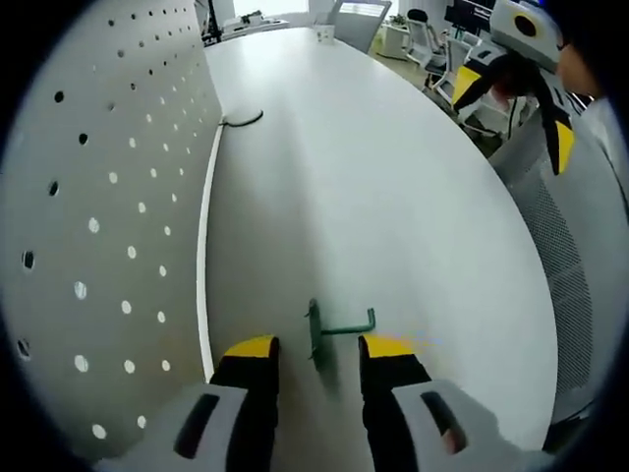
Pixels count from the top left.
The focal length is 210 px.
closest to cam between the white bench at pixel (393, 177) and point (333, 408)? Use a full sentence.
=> The white bench at pixel (393, 177) and point (333, 408) differ in depth, and the closer of them is point (333, 408).
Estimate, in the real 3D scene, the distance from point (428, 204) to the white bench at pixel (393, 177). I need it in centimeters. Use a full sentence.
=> The 3D distance between point (428, 204) and the white bench at pixel (393, 177) comes to 4.2 cm.
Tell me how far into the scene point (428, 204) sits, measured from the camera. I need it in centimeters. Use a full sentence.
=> Point (428, 204) has a depth from the camera of 16.9 cm.
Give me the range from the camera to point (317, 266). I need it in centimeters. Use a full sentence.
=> From the viewpoint of this photo, point (317, 266) is 14.5 cm away.
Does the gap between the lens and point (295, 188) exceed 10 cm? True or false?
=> True
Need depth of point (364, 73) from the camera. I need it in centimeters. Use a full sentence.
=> The camera sees point (364, 73) at a depth of 32.0 cm.
